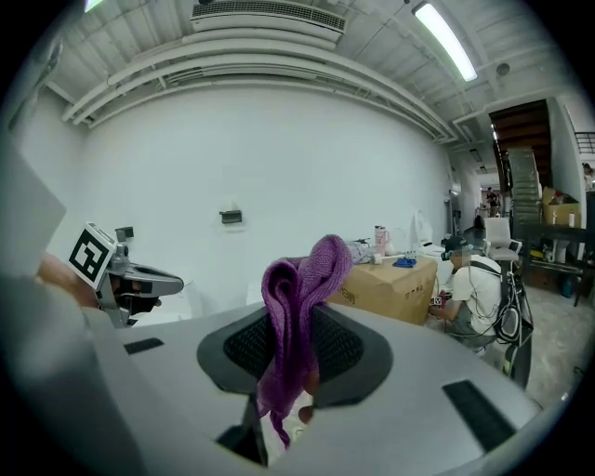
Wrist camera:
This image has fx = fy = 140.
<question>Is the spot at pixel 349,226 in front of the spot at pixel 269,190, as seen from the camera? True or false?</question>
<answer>False</answer>
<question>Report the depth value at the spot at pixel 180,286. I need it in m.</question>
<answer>0.19 m</answer>
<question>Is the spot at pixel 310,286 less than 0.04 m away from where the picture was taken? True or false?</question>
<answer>False</answer>
